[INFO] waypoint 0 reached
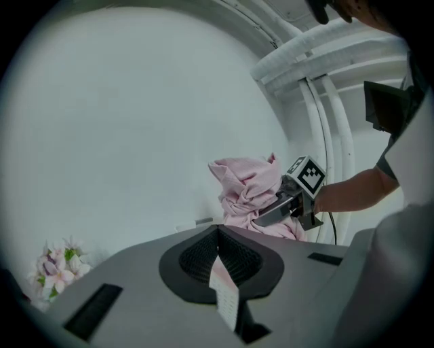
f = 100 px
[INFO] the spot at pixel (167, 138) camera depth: 330 millimeters.
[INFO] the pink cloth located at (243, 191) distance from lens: 183 millimeters.
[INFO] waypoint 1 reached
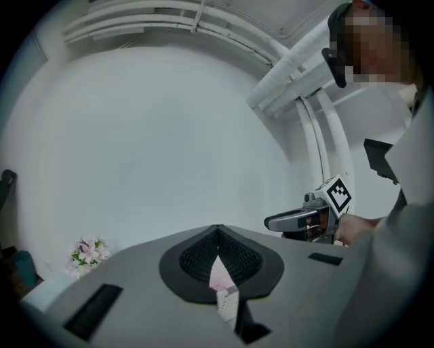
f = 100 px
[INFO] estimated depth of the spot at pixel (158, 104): 498 millimeters.
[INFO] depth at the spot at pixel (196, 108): 588 millimeters.
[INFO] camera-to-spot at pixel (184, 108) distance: 558 millimeters.
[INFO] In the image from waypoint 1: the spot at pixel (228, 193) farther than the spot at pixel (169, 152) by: 95 millimeters.
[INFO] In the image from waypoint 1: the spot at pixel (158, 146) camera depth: 477 millimeters.
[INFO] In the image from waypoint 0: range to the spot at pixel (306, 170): 168 millimeters.
